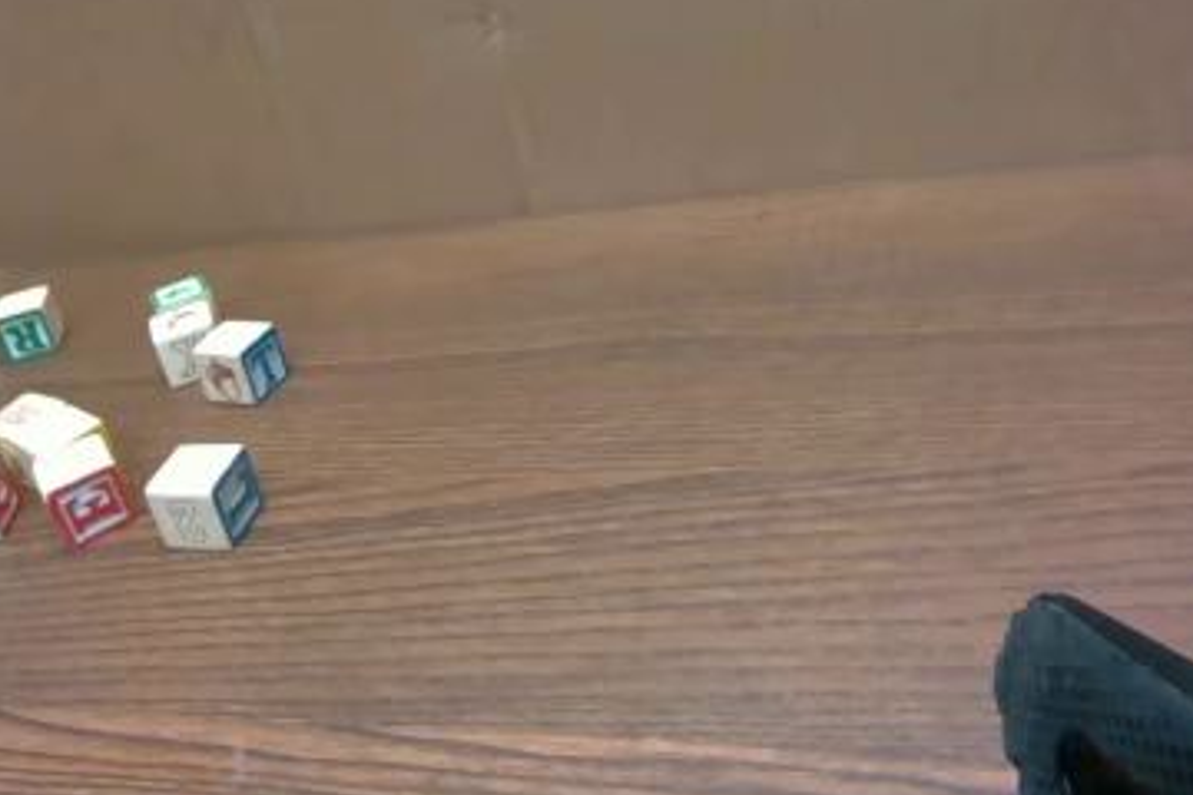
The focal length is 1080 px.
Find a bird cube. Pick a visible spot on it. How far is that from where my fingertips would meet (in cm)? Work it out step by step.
Where the fingertips would meet: pixel (485, 645), depth ≈ 9.5 cm
Bird cube: pixel (207, 488), depth ≈ 41.6 cm
Forward = object depth - fingertip depth = 41.6 - 9.5 = 32.1 cm
Right of the fingertips ≈ -10.8 cm
Down from the fingertips ≈ 5.7 cm
Total distance = √(forward² + right² + down²) = √(32.1² + (-10.8)² + 5.7²) = 34.3 cm
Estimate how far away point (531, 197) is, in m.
0.66
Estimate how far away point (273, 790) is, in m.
0.32
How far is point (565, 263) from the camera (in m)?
0.59
